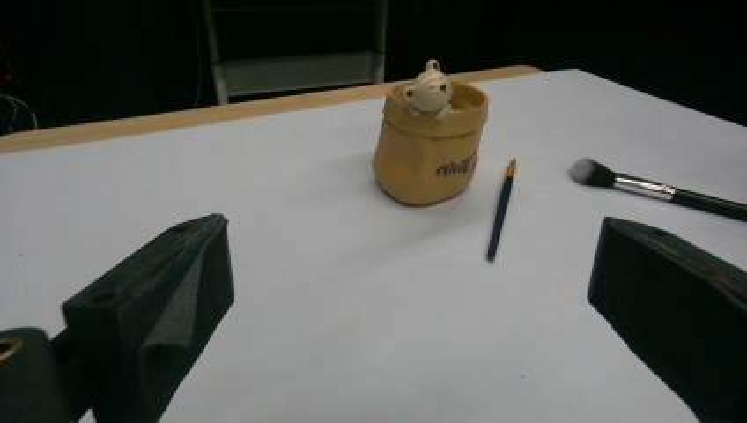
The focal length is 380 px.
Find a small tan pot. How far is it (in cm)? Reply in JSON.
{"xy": [428, 147], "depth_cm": 27.2}
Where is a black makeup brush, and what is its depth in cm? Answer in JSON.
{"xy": [661, 189], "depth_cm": 32.6}
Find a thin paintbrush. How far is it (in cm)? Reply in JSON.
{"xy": [501, 208], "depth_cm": 30.0}
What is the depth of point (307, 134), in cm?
39.4
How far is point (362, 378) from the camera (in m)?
0.185
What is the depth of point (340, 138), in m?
0.393
